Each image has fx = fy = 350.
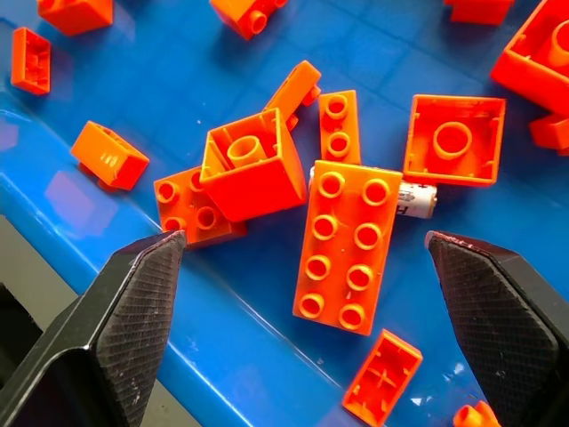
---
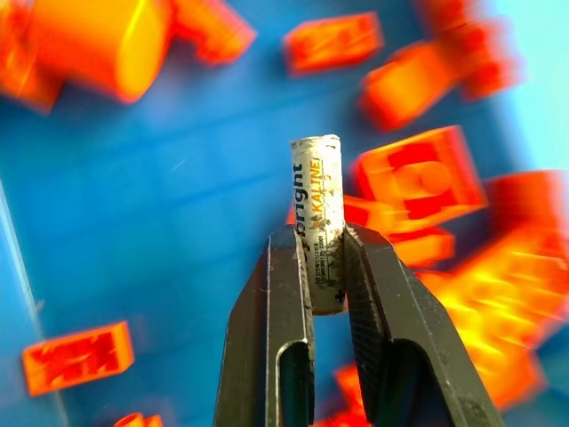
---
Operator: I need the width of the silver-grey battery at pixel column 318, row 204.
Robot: The silver-grey battery at pixel column 318, row 204: about 1.3 centimetres.
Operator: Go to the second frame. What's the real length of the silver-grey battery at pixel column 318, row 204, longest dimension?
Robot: Approximately 4.7 centimetres.
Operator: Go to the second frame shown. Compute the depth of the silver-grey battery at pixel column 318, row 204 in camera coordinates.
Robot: About 9.3 centimetres.
